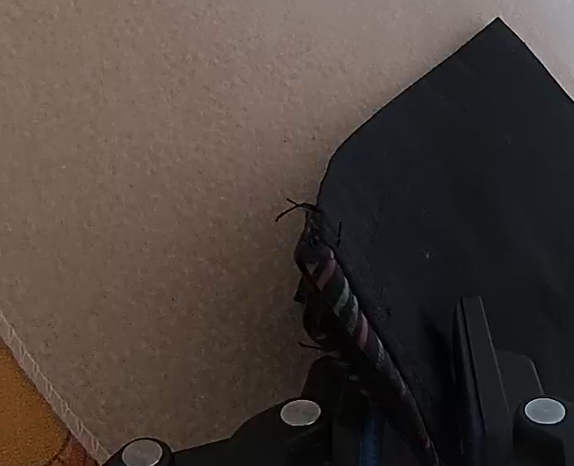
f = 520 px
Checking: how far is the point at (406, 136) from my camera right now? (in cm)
15.8 cm
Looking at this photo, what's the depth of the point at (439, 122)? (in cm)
16.7 cm
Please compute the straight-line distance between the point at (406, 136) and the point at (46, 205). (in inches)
4.2 in
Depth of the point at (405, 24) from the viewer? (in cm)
18.5 cm
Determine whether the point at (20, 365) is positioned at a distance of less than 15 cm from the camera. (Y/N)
Y
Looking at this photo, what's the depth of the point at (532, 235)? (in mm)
165 mm
